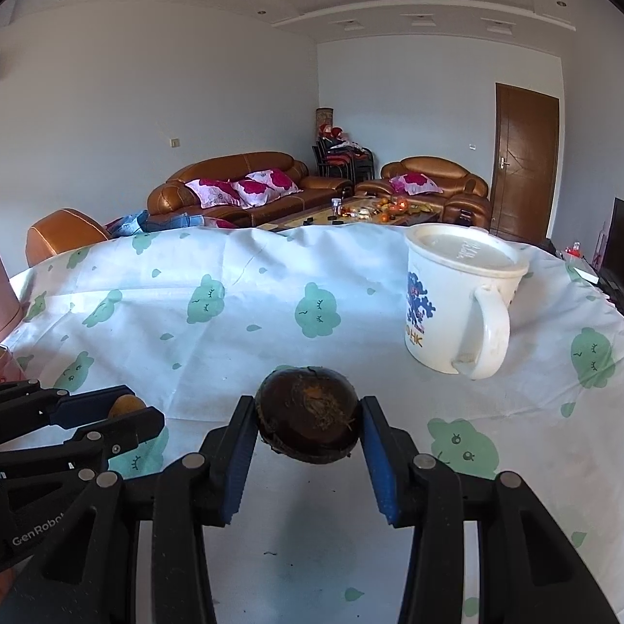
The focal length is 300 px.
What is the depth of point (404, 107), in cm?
304.1
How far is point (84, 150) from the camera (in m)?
1.605
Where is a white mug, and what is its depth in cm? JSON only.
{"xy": [465, 274], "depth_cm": 16.3}
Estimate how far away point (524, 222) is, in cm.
295.8
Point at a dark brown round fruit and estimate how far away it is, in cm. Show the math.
Location: (309, 414)
Opposite edges: (258, 419), (360, 412)
Span in pixels = √((360 - 258)² + (419 - 412)²) = 102 px
Real span ≈ 3.8 cm
Distance = focal length · real span / span in pixels = 300 · 3.8 / 102 = 11.2 cm
